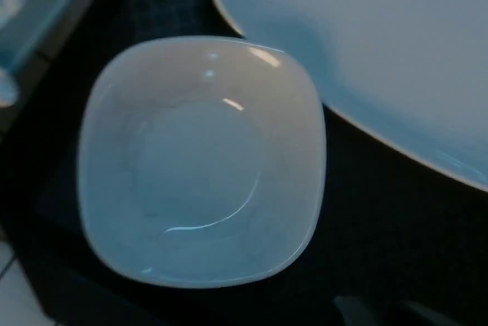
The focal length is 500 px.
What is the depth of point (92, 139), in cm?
25.4
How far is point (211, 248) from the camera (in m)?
0.270
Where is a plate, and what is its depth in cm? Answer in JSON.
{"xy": [200, 172], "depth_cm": 28.0}
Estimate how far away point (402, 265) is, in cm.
28.4
